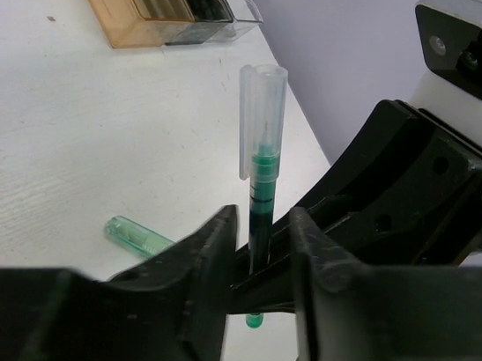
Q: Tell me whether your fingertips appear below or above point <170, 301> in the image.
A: Above
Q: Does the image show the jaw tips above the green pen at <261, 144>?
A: No
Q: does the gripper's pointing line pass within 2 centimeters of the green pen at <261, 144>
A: No
